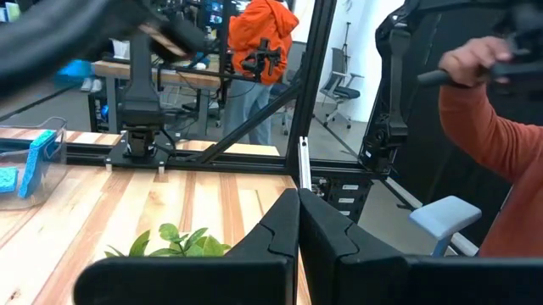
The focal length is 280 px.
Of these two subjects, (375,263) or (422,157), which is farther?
(422,157)

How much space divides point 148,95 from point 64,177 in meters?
0.23

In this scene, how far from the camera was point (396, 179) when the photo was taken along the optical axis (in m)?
2.60

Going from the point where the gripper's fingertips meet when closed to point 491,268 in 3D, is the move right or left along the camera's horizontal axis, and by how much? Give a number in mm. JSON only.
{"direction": "right", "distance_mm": 18}

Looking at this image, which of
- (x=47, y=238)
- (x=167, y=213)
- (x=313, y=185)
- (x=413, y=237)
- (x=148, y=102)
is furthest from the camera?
(x=413, y=237)

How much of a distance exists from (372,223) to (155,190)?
1775mm

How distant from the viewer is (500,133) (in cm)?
48.6

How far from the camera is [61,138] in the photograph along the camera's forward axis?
49.2 centimetres

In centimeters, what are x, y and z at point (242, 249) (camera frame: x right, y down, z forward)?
(-0.7, 2.1, 6.1)

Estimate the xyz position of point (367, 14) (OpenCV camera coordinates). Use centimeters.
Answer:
(121.9, -181.6, 352.1)

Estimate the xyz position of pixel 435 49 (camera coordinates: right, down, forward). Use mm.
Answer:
(1348, -879, 2260)

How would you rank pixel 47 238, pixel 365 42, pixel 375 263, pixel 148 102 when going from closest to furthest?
pixel 375 263 → pixel 47 238 → pixel 148 102 → pixel 365 42

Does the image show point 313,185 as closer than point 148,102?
No

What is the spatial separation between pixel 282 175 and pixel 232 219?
219mm

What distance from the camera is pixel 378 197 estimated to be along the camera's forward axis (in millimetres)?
2338

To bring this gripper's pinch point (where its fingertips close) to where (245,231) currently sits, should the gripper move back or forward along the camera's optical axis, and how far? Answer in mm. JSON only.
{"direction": "forward", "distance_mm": 362}

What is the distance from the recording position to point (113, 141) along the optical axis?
69.4 cm

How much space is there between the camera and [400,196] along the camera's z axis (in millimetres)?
2416

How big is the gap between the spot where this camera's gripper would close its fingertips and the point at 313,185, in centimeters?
60.5

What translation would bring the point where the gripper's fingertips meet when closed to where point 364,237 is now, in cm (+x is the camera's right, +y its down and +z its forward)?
(1.2, 0.1, -4.3)

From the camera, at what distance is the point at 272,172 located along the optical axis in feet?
2.22

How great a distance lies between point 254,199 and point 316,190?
207mm

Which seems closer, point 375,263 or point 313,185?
point 375,263

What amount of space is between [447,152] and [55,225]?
2401 millimetres

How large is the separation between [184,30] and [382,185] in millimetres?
2539

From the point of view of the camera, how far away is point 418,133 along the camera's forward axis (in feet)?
7.76

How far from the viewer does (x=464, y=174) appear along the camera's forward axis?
2000mm
